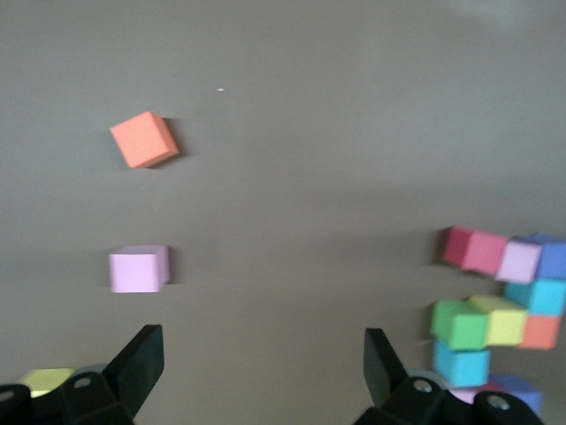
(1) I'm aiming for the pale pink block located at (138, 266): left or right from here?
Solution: That's left.
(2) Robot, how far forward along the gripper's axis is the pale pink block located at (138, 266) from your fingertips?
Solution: It's 33.8 cm.
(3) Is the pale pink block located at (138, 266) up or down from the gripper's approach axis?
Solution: It's down in the gripper's frame.
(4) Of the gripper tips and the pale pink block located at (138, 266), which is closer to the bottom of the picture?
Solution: The gripper tips are closer to the bottom edge than the pale pink block located at (138, 266).
